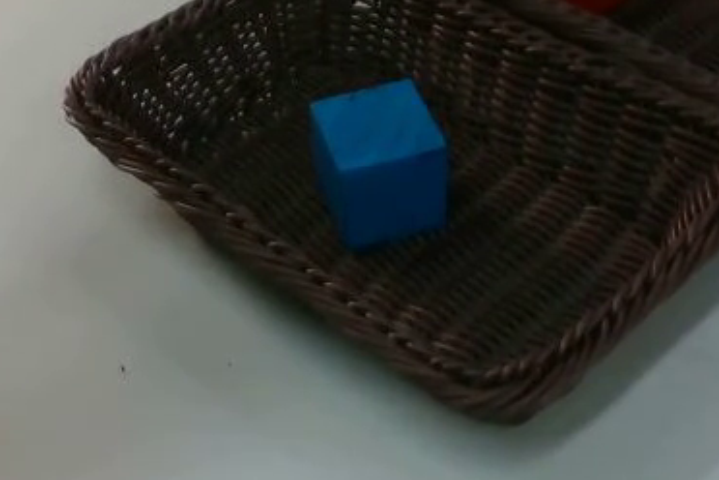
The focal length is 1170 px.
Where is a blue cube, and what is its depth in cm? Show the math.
Pixel: (377, 159)
Edges: (364, 90), (401, 238)
Size in the image = sqrt((401 - 364)^2 + (238 - 90)^2) = 153 px
True size ≈ 6.9 cm
Depth = focal length * true size / size in the image = 1170 * 6.9 / 153 = 52.8 cm
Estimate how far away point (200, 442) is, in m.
0.491
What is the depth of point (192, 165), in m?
0.591
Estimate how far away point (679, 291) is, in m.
0.529
